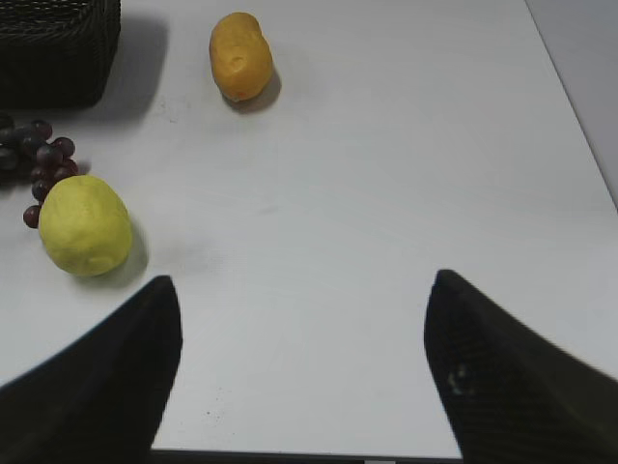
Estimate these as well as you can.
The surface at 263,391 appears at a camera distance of 32.3 centimeters.
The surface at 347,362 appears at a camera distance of 33.5 centimeters.
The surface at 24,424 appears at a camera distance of 6.3 centimeters.
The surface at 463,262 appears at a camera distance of 38.0 centimeters.
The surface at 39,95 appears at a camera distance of 46.3 centimeters.
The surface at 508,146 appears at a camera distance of 45.5 centimeters.
